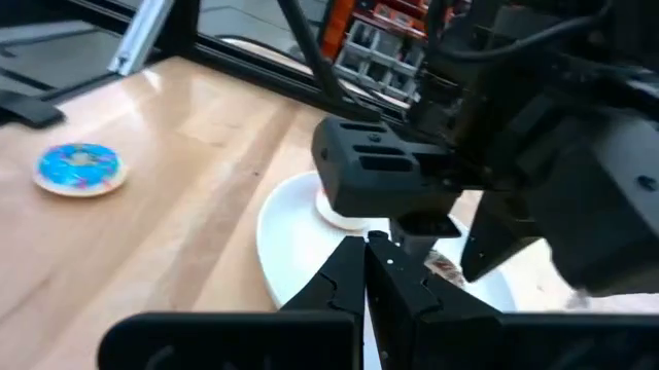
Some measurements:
If you measured straight from the tiny blue donut near <79, 168> to point <340, 38> with a ruler, what would you get?
a. 3847 millimeters
b. 2023 millimeters
c. 1064 millimeters
d. 560 millimeters
b
If you measured straight from point <358, 151> to point <184, 286> with a ruler, what would you get?
a. 69 millimeters
b. 128 millimeters
b
If you measured straight from point <25, 33> to point <134, 276> with a ruler, what would you get?
a. 1930 millimeters
b. 1352 millimeters
c. 2753 millimeters
c
If you measured straight from point <253, 74> to point <390, 181> with a ruler, what would you get?
a. 617 millimeters
b. 375 millimeters
c. 1017 millimeters
b
From the camera's point of view, how much farther is point <25, 33> than point <253, 74>?
a. 724 millimeters
b. 1587 millimeters
b
is the tiny blue donut near <79, 168> more distant from the lens than point <358, 151>
a. Yes
b. No
a
If you measured from the camera, would point <134, 276> or point <390, 181> be closer?
a. point <390, 181>
b. point <134, 276>
a
